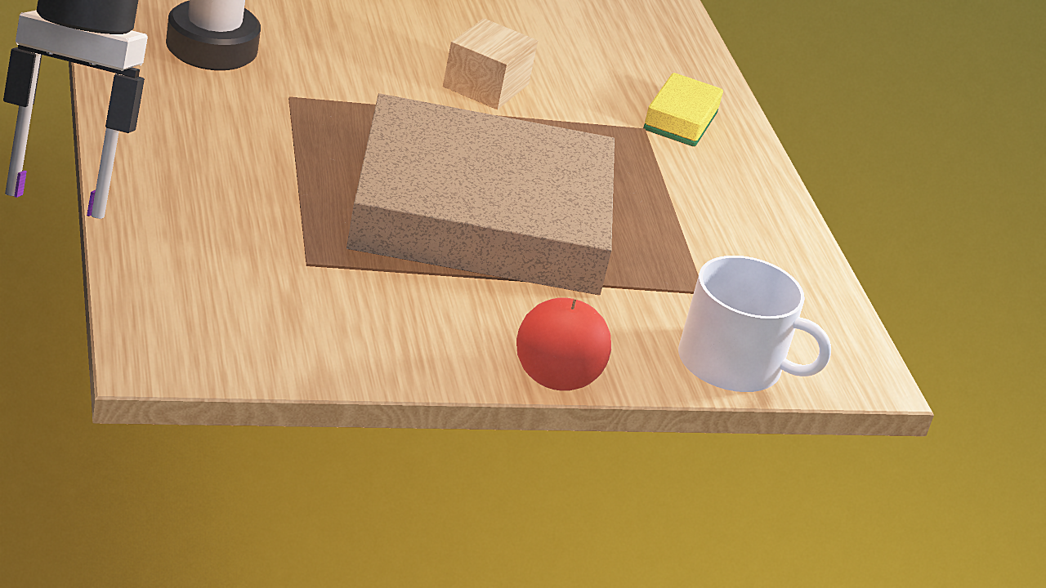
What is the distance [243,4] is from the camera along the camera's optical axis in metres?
2.07

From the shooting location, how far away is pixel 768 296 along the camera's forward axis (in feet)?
6.01

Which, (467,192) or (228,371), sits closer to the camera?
(228,371)

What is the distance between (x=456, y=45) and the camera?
6.881 ft

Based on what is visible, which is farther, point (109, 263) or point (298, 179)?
point (298, 179)

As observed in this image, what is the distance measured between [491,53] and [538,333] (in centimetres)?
47.4

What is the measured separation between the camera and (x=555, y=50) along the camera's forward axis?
2.24 m

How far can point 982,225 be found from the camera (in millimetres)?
3350

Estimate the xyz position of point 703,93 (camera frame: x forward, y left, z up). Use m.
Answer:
(2.159, -0.184, 0.205)

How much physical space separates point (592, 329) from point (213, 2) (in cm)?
57.8

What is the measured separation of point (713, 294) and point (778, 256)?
0.17 metres

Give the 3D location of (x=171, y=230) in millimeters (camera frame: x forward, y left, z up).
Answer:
(1829, 304, 55)

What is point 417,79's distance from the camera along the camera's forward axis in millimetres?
2130

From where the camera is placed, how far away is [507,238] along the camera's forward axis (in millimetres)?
1837

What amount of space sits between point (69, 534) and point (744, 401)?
0.94 meters

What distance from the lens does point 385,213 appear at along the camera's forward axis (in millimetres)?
1829

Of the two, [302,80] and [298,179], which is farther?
[302,80]
